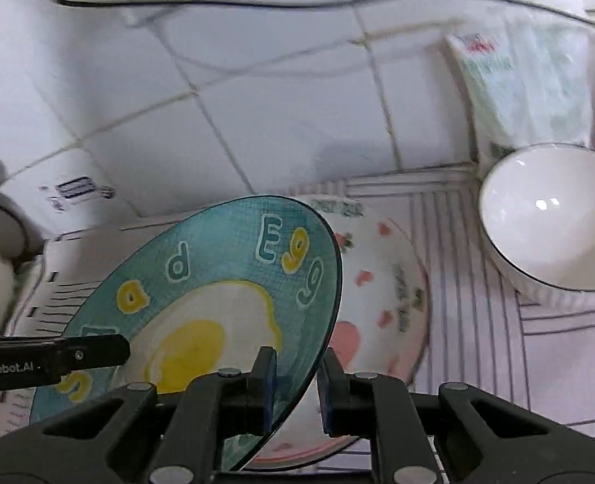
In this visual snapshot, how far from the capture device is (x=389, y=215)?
326mm

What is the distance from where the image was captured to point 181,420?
72mm

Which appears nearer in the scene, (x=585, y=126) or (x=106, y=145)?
(x=585, y=126)

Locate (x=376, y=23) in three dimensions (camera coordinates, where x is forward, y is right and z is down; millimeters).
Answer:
(264, 57, -157)

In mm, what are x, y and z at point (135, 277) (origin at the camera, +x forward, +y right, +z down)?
(226, -94, 20)

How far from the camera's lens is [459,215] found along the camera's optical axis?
0.986 ft

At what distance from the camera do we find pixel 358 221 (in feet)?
0.911

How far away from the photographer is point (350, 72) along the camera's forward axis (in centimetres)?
30.1

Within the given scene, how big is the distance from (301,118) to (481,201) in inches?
6.66

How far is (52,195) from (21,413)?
0.272 meters

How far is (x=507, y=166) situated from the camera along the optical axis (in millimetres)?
251

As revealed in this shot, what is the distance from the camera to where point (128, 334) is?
0.209 meters

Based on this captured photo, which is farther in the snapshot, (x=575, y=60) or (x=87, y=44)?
(x=87, y=44)

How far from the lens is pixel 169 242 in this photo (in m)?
0.228

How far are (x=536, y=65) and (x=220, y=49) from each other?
0.765 ft

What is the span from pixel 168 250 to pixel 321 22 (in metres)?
0.193

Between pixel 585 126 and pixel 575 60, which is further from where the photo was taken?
pixel 585 126

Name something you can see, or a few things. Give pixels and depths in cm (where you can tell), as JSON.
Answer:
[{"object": "white bowl", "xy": [568, 225], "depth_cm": 25.4}, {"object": "carrot plate", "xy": [386, 291]}]
